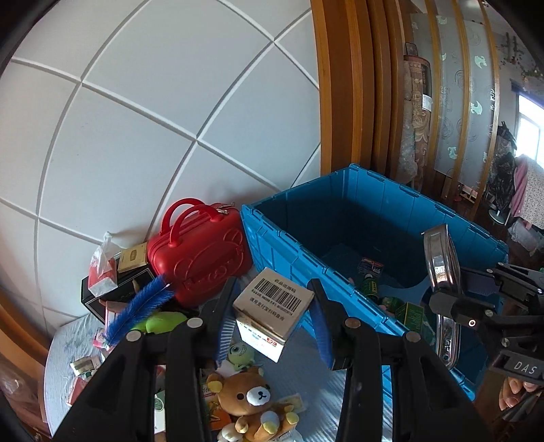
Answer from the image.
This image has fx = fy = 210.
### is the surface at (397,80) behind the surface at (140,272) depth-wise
yes

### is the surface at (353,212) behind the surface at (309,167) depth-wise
no

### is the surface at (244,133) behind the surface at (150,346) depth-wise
yes

